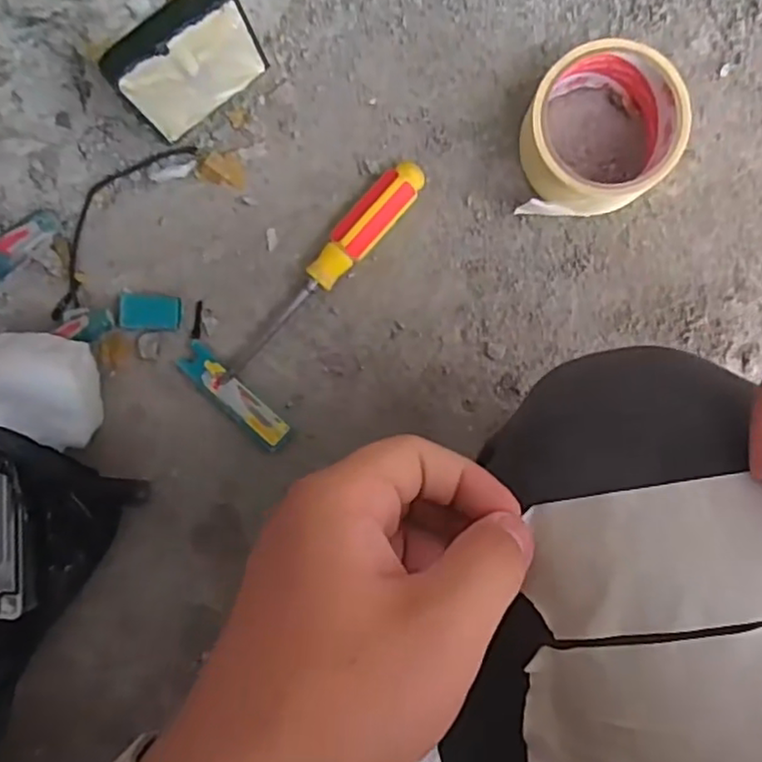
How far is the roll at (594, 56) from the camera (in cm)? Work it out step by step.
Edges: (601, 38), (600, 215)
True size across the line of sight ≈ 11.0 cm
Apparent size = √((601 − 600)² + (215 − 38)²) = 177 px
Focal length ≈ 660 px
Distance = focal length × true size / apparent size = 660 × 11.0 / 177 = 41.0 cm
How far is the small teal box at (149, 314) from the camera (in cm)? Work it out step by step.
Edges: (117, 311), (182, 313)
True size across the line of sight ≈ 4.4 cm
Apparent size = √((182 − 117)² + (313 − 311)²) = 65 px
Distance = focal length × true size / apparent size = 660 × 4.4 / 65 = 44.7 cm
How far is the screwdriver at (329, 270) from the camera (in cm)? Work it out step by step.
Edges: (418, 165), (230, 375)
True size across the line of sight ≈ 18.6 cm
Apparent size = √((418 − 230)² + (375 − 165)²) = 282 px
Distance = focal length × true size / apparent size = 660 × 18.6 / 282 = 43.5 cm
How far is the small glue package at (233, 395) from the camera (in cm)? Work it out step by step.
Edges: (190, 348), (284, 441)
True size across the line of sight ≈ 8.9 cm
Apparent size = √((284 − 190)² + (441 − 348)²) = 132 px
Distance = focal length × true size / apparent size = 660 × 8.9 / 132 = 44.5 cm
